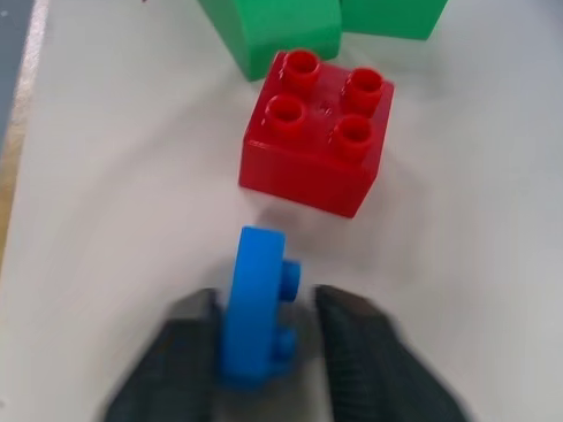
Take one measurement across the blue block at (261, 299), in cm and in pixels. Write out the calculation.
True size ≈ 3.4 cm
Edges: (254, 387), (267, 229)
Size in the image = √((267 − 254)² + (387 − 229)²) = 159 px
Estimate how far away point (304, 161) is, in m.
0.105
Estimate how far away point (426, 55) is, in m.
0.141
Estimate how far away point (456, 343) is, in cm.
10.6
